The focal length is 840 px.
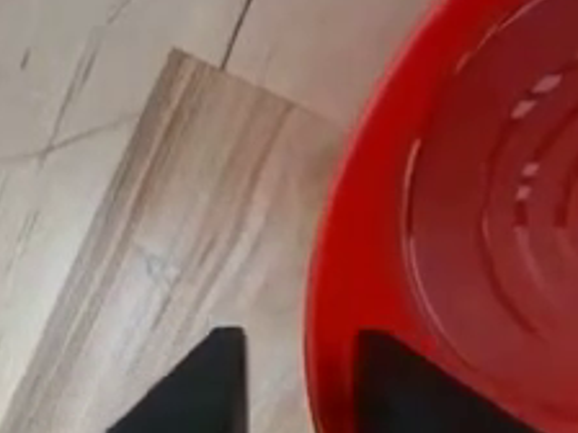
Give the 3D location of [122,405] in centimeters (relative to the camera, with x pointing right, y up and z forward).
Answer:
(-3.0, -3.4, 14.9)

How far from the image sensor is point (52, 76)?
12.9cm

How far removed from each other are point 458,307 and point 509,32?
0.142ft

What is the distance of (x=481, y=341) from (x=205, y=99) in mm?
59

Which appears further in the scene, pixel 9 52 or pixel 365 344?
pixel 9 52

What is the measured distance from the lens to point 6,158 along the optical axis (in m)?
0.133

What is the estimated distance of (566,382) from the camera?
0.141 m

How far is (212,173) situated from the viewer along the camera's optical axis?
0.448 feet

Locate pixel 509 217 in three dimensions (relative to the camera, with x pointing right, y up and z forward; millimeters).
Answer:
(34, 0, 132)

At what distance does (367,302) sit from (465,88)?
0.112 feet

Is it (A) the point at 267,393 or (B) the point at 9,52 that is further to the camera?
(A) the point at 267,393

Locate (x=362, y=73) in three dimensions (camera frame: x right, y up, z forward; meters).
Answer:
(0.011, 0.022, 0.133)

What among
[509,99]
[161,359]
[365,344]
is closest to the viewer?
[365,344]

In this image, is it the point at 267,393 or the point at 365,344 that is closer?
the point at 365,344

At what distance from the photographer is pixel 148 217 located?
0.138 metres

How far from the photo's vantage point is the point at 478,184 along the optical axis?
0.129m

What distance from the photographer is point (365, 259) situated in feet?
0.379

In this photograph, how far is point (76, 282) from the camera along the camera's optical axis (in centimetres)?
14.1

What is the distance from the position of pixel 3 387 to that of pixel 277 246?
56 mm

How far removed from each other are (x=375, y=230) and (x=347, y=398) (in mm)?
26

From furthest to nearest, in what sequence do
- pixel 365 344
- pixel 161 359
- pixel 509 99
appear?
pixel 161 359, pixel 509 99, pixel 365 344

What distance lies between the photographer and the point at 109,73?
5.12 inches
